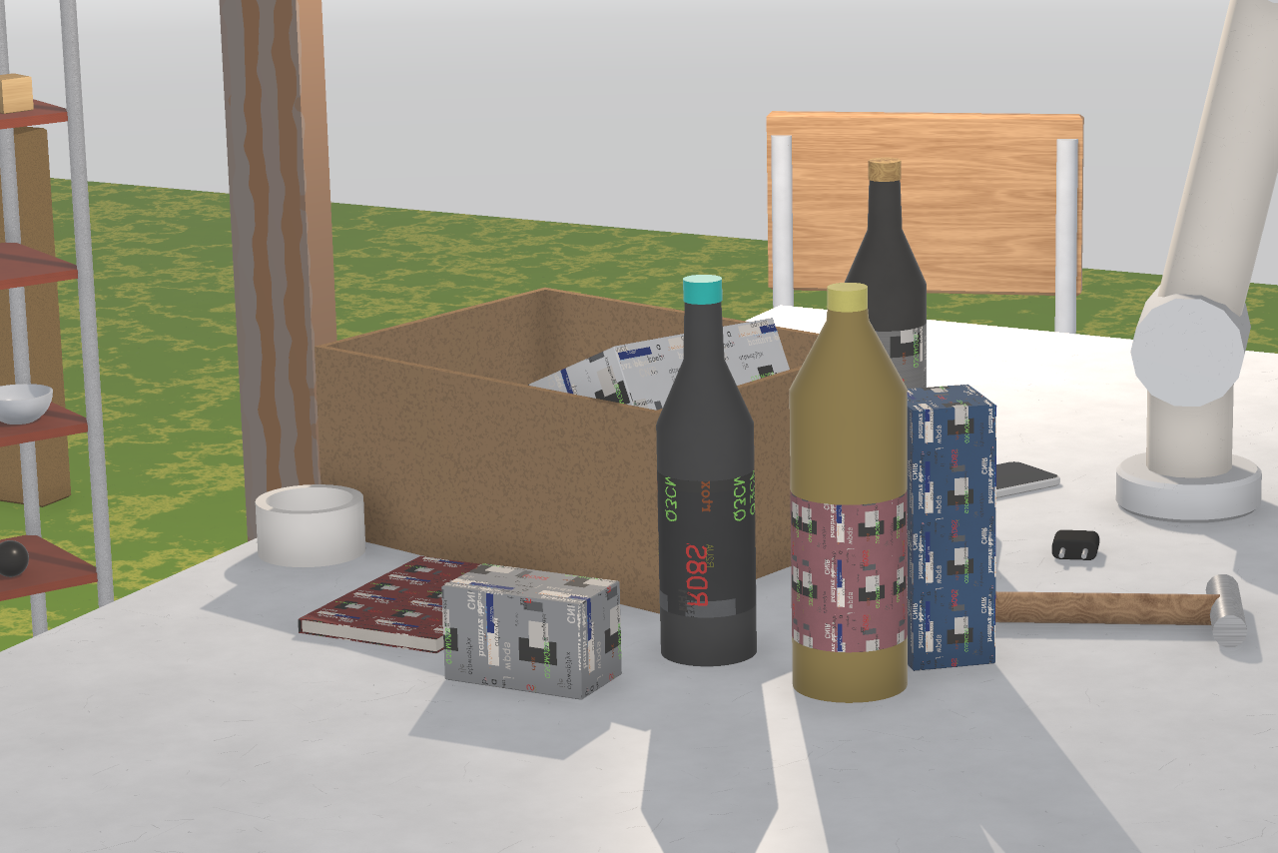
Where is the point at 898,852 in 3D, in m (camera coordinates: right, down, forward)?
(0.173, 0.284, 2.258)

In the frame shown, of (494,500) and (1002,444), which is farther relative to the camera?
(1002,444)

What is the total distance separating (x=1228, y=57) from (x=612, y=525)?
2.221 feet

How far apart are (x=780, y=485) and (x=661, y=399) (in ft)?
0.435

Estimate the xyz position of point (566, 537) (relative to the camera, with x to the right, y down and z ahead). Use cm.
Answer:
(-6.0, 9.3, 282.7)

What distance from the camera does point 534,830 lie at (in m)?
2.311

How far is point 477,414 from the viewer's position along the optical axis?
9.405 ft

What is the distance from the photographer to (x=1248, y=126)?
2.920 meters

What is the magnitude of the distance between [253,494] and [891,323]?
1371 millimetres

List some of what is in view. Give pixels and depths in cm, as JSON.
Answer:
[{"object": "bottle", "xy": [706, 497], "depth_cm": 260.6}]

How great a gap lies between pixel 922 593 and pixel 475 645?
1.134 feet

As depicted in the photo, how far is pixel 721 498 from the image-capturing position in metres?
2.608

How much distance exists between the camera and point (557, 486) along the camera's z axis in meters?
2.822

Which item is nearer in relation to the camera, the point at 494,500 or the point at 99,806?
the point at 99,806

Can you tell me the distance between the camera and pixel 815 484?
2517 millimetres

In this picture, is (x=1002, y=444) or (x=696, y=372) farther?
(x=1002, y=444)

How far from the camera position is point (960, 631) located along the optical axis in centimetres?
261.9

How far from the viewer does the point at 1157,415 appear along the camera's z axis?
3.012 meters
